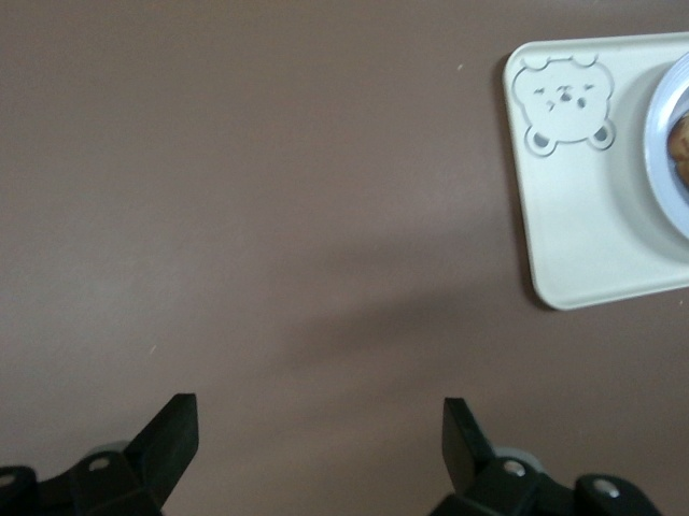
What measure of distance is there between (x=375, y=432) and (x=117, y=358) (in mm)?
239

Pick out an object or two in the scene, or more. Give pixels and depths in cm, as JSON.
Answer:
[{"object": "tray", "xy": [581, 215], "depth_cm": 42.9}]

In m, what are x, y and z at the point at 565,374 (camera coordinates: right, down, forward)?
(0.223, 0.115, 0.424)

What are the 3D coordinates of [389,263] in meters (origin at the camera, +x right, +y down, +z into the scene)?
(0.039, 0.001, 0.396)

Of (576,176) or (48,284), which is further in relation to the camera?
(576,176)

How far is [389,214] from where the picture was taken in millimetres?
396

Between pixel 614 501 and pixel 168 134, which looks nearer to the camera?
pixel 614 501

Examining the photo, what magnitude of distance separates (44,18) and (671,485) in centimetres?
74.7

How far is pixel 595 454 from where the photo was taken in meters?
0.43

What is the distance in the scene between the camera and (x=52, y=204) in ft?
1.14

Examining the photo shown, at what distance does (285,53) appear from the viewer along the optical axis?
38.2cm

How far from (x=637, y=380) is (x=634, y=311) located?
0.07 meters

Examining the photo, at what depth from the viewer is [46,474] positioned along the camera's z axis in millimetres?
344

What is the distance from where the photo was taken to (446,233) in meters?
0.41

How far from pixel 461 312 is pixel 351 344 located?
4.42 inches

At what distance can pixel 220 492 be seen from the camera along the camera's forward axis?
0.37 m

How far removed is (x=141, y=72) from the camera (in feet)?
1.18

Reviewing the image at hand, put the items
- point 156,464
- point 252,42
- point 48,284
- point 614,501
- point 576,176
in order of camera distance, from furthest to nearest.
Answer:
point 576,176 > point 252,42 > point 48,284 > point 156,464 > point 614,501
